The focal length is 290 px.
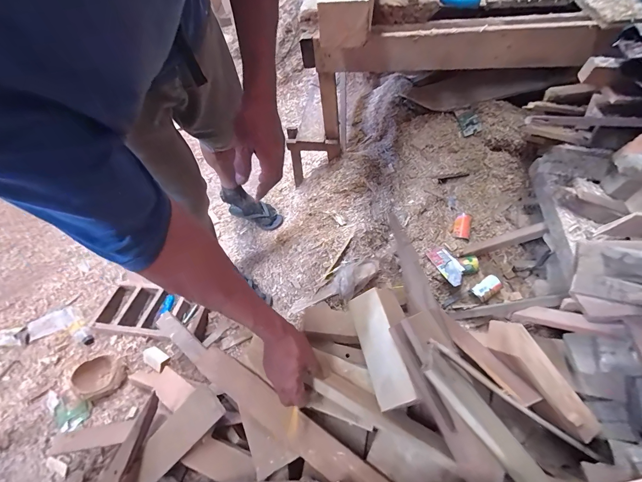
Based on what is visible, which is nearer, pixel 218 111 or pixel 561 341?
pixel 561 341

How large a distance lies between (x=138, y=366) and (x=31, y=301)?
1.842 feet

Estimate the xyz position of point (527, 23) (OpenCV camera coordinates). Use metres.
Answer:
(0.532, -0.560, 0.750)

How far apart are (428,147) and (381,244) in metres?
0.423

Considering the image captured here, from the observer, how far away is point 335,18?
1.919 ft

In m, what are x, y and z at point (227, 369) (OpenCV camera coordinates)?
(-0.195, 0.267, 0.605)

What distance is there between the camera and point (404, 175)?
41.72 inches

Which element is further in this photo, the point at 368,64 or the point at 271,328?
the point at 368,64

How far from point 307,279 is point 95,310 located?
0.805m

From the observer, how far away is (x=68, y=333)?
1016mm

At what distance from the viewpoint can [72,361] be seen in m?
0.954

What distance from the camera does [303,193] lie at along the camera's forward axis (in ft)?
4.030

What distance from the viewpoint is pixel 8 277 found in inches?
44.90

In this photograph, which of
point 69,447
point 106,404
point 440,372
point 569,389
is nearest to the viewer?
point 440,372

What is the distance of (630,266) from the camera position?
1.418ft

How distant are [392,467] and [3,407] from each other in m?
1.160

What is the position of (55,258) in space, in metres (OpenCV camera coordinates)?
(-1.089, 0.071, 1.196)

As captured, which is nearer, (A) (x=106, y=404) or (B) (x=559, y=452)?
(B) (x=559, y=452)

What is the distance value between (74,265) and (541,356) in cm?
154.9

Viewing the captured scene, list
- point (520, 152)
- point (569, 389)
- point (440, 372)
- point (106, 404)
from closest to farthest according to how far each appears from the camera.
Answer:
point (440, 372) → point (569, 389) → point (106, 404) → point (520, 152)

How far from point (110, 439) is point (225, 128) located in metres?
0.864

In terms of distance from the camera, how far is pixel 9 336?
0.982 m

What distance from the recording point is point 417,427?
0.526 metres
